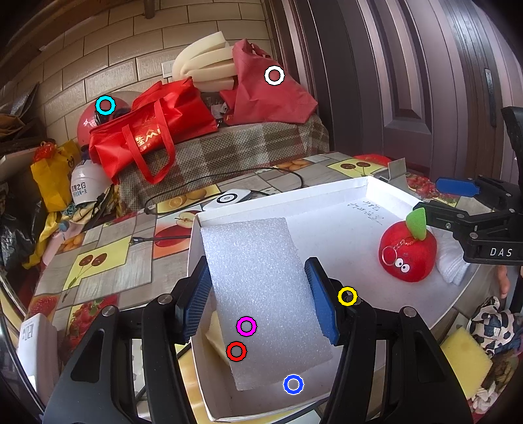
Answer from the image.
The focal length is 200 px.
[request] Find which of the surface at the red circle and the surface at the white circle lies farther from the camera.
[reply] the surface at the white circle
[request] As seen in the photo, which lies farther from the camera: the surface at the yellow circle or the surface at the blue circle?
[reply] the surface at the blue circle
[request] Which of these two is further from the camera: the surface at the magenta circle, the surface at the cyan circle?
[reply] the surface at the cyan circle
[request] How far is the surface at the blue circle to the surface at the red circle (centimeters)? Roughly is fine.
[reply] approx. 6 cm
